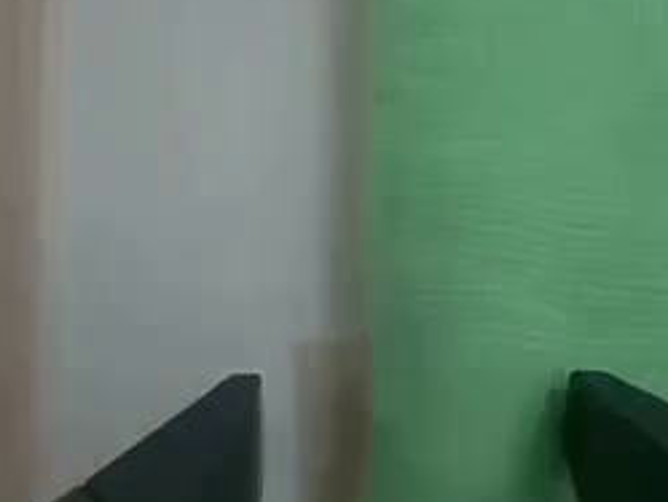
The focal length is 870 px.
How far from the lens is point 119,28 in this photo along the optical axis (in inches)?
4.86

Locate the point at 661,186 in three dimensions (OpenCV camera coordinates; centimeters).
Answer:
(4.7, -0.9, 12.5)

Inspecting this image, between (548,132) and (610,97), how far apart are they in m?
0.011

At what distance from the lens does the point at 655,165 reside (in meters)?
0.125

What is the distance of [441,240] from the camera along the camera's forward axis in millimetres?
120

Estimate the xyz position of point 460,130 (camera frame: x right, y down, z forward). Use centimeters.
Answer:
(1.8, -1.7, 12.3)

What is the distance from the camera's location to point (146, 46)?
123mm

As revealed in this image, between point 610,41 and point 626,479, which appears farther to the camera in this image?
point 610,41

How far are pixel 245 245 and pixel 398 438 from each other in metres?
0.033

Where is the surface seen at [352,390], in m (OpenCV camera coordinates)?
(0.003, 0.019, 0.118)

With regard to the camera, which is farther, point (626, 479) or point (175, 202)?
point (175, 202)

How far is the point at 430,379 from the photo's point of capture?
116mm

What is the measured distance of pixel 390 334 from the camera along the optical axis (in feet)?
0.389

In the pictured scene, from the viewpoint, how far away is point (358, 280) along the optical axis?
121 millimetres

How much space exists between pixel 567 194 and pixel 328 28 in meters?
0.042

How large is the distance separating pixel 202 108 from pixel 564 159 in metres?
0.051

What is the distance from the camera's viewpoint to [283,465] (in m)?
0.115

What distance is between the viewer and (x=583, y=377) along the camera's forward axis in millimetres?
104

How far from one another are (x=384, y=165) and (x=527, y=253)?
0.91 inches

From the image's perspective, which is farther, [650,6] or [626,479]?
[650,6]

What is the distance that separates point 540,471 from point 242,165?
0.058m
